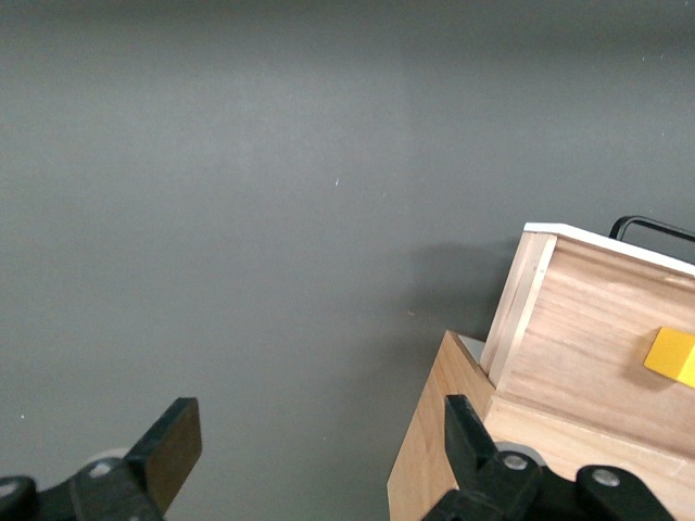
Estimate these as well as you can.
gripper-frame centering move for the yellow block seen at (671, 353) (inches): right: 14 / down: 2
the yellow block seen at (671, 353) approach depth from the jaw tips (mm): 268
